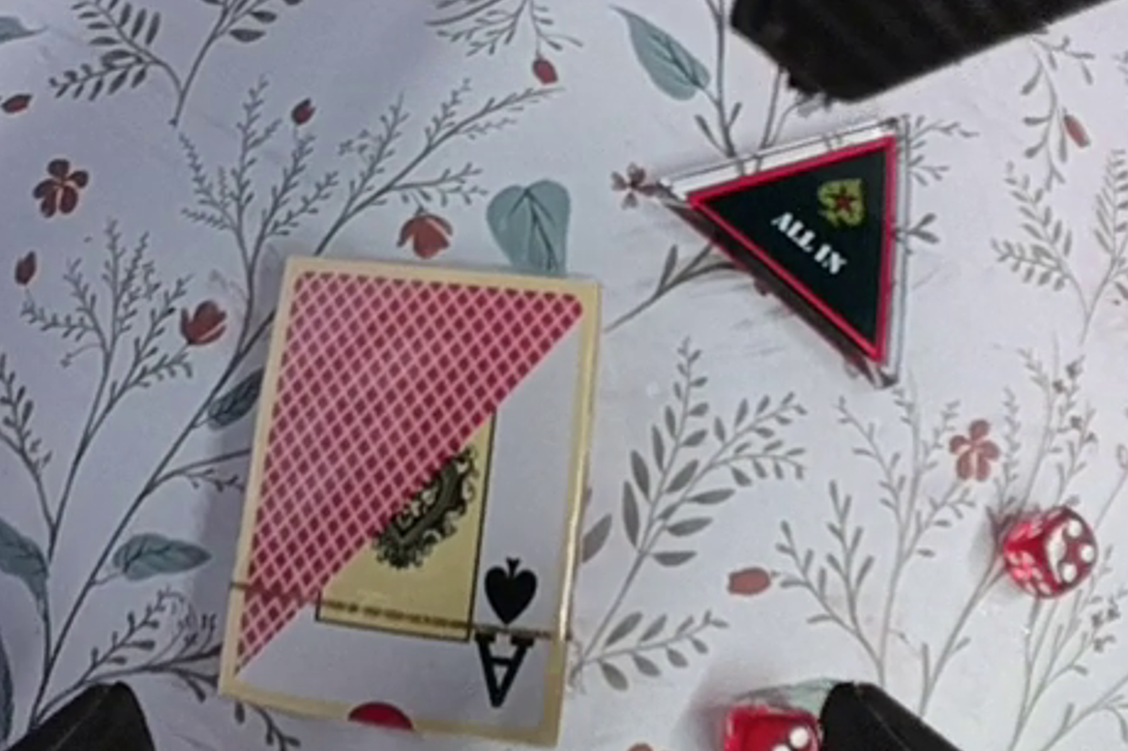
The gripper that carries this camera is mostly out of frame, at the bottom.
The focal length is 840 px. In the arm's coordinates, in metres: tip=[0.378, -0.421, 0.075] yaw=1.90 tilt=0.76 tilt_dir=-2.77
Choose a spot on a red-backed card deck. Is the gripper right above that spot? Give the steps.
Red-backed card deck: at (400, 595)
Going straight down, the gripper lands at: (494, 688)
Error right in the picture ≈ -0.018 m
Error up in the picture ≈ 0.017 m
Picture right, in the arm's axes = (cos(yaw), sin(yaw)) = (cos(1.90), sin(1.90)) = (-0.323, 0.946)
Picture up, in the arm's axes = (-sin(yaw), cos(yaw)) = (-0.946, -0.323)
Move = error right * picture right + error up * picture up = -0.018 * (-0.323, 0.946) + 0.017 * (-0.946, -0.323) = (-0.010, -0.023) m
Goal = tip + move = (0.378, -0.421) + (-0.010, -0.023) = (0.368, -0.444) m
Distance to move = sqrt((-0.010)^2 + (-0.023)^2) = 0.025 m
Lined up (within 0.02 m)? 0.025 >= 0.02, so no
